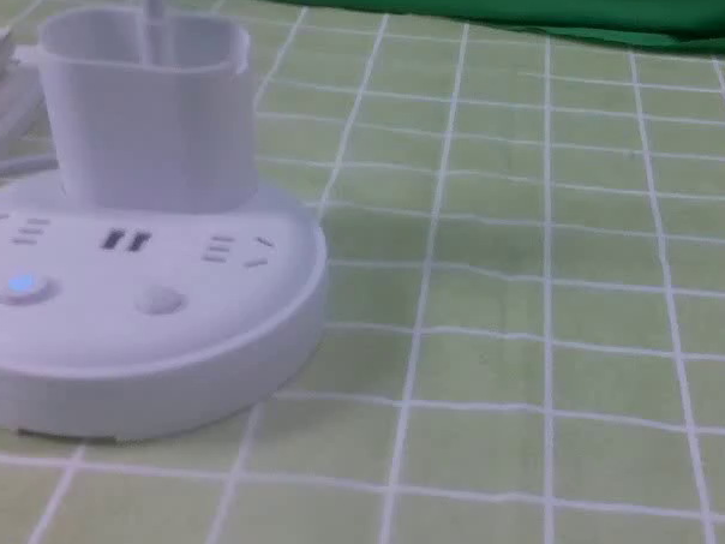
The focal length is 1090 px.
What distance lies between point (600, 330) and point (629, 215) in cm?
9.0

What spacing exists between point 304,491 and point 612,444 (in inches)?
3.97

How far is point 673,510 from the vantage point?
1.071ft

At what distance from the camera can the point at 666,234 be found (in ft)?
1.507

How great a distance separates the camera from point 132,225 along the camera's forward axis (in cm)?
39.4

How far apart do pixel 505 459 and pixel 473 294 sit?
91 millimetres

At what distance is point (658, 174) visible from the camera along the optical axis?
50.3cm

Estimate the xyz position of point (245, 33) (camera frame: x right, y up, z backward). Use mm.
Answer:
(-40, 83, -386)

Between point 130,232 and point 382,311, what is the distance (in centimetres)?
9.3

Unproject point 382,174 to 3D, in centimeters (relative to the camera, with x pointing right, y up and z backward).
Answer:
(0.9, 4.4, -49.7)

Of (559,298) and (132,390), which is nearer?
(132,390)

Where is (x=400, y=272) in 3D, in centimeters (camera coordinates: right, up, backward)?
(1.5, 0.0, -43.2)

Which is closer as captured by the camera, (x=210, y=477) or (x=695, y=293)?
(x=210, y=477)

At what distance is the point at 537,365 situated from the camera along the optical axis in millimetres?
384

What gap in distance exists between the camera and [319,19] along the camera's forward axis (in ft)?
2.144

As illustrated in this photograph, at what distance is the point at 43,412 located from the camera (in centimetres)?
34.8

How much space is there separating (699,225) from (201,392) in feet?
0.774

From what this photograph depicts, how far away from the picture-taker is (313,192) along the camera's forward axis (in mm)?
483

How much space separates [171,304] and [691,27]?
0.412m

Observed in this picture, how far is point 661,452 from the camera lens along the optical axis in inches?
13.70

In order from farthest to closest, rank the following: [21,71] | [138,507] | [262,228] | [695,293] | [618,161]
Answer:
[21,71] > [618,161] > [695,293] > [262,228] > [138,507]

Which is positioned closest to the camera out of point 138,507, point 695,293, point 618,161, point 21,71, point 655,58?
point 138,507
